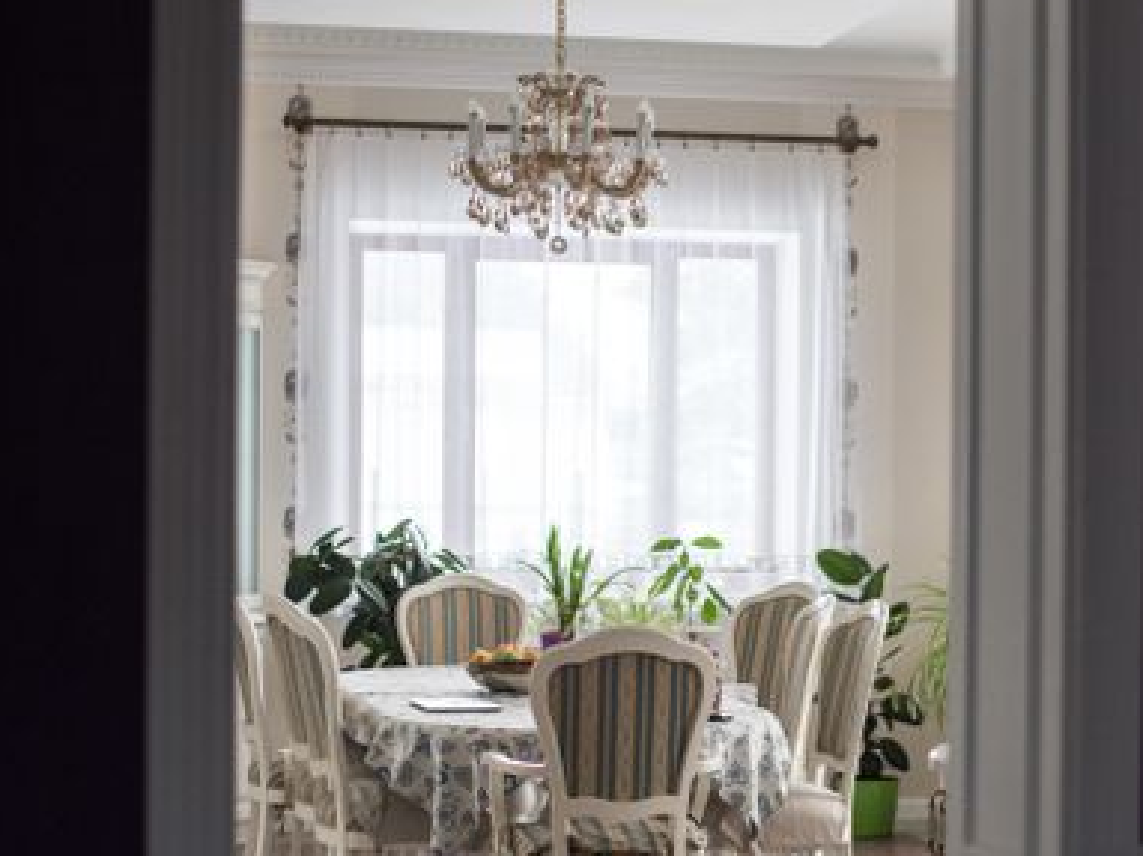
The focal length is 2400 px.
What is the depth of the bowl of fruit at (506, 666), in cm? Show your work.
Opposite edges: (465, 666), (535, 666)
Physical size ~ 20.2 cm
Size in the image = 535 - 465 = 70 px
Depth = focal length * physical size / size in the image = 2400 * 20.2 / 70 = 692.6 cm
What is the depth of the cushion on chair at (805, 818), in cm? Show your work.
Opposite edges: (763, 824), (851, 824)
Physical size ~ 24.4 cm
Size in the image = 851 - 763 = 88 px
Depth = focal length * physical size / size in the image = 2400 * 24.4 / 88 = 665.5 cm
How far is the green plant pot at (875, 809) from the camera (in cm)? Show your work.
Opposite edges: (875, 777), (875, 841)
Physical size ~ 24.7 cm
Size in the image = 841 - 777 = 64 px
Depth = focal length * physical size / size in the image = 2400 * 24.7 / 64 = 926.2 cm
